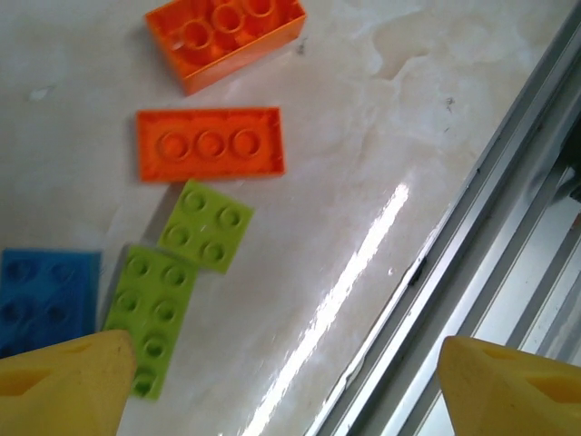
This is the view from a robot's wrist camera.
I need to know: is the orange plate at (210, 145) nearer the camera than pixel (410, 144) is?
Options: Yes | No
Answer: Yes
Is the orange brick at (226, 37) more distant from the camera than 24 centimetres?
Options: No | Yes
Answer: No
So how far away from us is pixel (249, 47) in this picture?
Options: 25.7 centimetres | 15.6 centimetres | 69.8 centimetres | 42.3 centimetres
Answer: 15.6 centimetres
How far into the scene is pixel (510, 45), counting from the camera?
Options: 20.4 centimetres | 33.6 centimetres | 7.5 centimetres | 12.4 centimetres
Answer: 20.4 centimetres
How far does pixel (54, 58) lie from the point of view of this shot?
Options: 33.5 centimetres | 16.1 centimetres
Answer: 16.1 centimetres
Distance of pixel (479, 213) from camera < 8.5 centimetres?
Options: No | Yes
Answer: No
